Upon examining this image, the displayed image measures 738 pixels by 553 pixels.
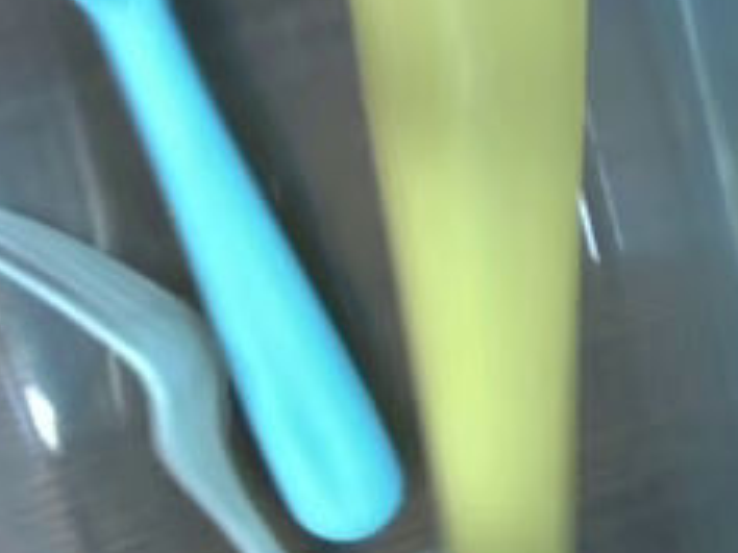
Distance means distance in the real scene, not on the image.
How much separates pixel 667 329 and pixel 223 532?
0.323ft

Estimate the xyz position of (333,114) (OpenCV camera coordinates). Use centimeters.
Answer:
(-0.6, -3.1, 20.4)

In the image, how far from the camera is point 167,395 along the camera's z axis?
0.673 feet

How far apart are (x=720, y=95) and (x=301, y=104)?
8.4cm

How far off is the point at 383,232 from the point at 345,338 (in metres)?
0.02

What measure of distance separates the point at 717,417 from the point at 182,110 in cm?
12.1

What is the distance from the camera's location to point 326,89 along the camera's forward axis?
0.20 m

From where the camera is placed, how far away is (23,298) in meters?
0.20

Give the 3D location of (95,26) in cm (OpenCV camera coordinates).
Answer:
(-4.8, -4.5, 20.3)

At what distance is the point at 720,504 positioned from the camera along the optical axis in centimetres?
20.6

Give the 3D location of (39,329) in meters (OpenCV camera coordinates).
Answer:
(-0.060, 0.011, 0.205)

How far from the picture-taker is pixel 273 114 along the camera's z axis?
20.4 cm

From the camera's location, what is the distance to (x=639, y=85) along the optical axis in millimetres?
204

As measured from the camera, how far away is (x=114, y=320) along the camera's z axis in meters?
0.20

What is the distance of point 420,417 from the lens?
20.9 centimetres

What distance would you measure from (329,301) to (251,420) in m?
0.03

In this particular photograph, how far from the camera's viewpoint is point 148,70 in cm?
19.5
